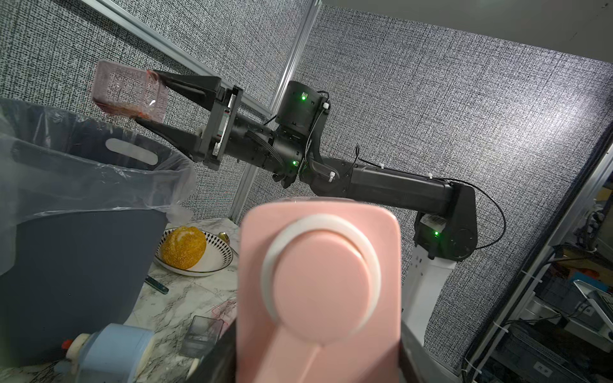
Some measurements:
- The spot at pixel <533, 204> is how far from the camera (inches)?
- It's roughly 23.5 in from the lens.
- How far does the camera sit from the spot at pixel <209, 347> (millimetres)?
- Estimated at 68 mm.
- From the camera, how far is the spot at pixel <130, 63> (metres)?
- The depth is 0.484 m.
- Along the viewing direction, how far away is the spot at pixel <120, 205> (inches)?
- The depth is 10.6 in.
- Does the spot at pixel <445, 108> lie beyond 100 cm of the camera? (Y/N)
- N
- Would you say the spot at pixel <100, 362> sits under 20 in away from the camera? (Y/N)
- Y
